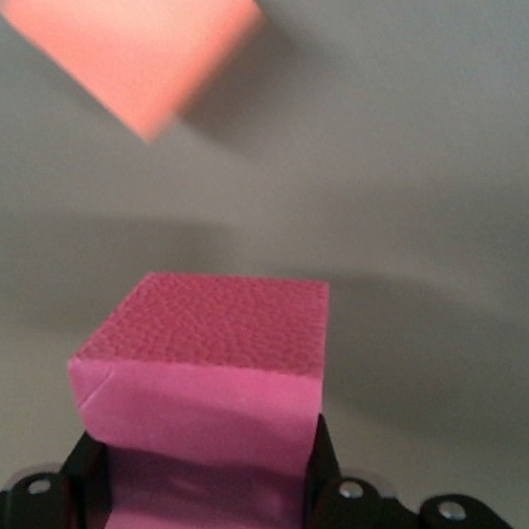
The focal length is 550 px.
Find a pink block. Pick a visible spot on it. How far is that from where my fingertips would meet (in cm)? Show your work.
Where the fingertips would meet: at (209, 457), depth ≈ 16.4 cm
Pink block: at (197, 379), depth ≈ 12.2 cm
Forward = object depth − fingertip depth = 12.2 − 16.4 = -4.2 cm
Right of the fingertips ≈ 0.0 cm
Down from the fingertips ≈ -3.4 cm
Total distance = √(forward² + right² + down²) = √((-4.2)² + 0.0² + (-3.4)²) = 5.4 cm
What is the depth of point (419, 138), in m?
0.24
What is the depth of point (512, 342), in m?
0.27
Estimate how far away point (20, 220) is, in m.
0.27
